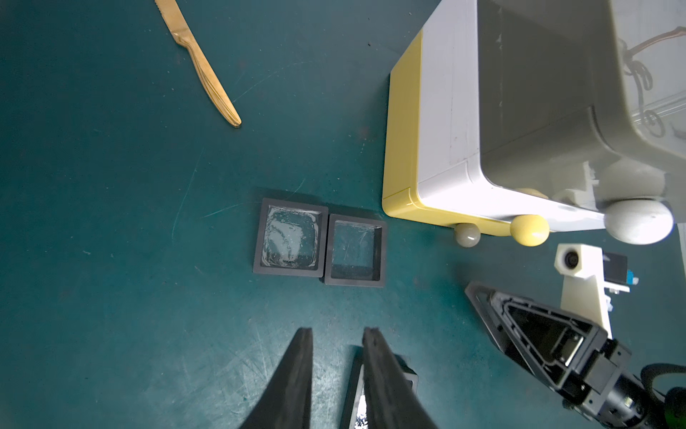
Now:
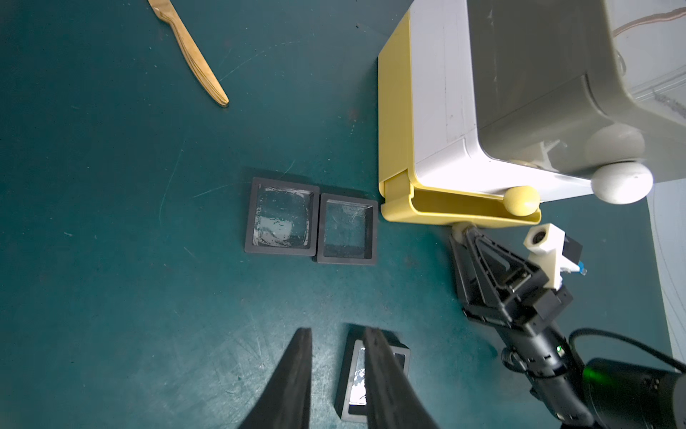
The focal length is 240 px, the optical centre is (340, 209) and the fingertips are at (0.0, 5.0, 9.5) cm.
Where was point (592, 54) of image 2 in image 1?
[599, 85]
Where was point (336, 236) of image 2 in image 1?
[344, 257]
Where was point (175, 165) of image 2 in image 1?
[189, 185]
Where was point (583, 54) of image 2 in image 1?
[590, 84]
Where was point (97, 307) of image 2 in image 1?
[111, 324]
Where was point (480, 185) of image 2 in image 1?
[484, 210]
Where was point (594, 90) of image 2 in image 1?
[601, 124]
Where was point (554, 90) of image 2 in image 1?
[559, 121]
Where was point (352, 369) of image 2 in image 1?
[357, 394]
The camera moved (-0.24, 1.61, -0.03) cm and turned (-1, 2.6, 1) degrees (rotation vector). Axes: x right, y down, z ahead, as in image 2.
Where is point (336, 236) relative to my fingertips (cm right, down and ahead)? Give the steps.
Match in image 1: (344, 257)
Lens distortion: small, but non-square pixels can throw off triangulation
Depth by eye ≈ 26.6 cm
Right of the camera ≈ -0.4 cm
Down from the camera ≈ 2.8 cm
From the fingertips = (right, down, depth) - fingertips = (-0.4, 2.8, 26.6) - (0.0, 5.0, 9.5) = (-0.4, -2.2, 17.1) cm
Between the fingers? no
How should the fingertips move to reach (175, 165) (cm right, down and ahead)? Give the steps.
Match in image 1: (189, 185)
Lens distortion: small, but non-square pixels can throw off triangulation
Depth by eye ≈ 22.7 cm
Right of the camera ≈ -15.6 cm
Down from the camera ≈ -3.9 cm
From the fingertips = (right, down, depth) - fingertips = (-15.6, -3.9, 22.7) - (0.0, 5.0, 9.5) = (-15.6, -8.9, 13.2) cm
Between the fingers? no
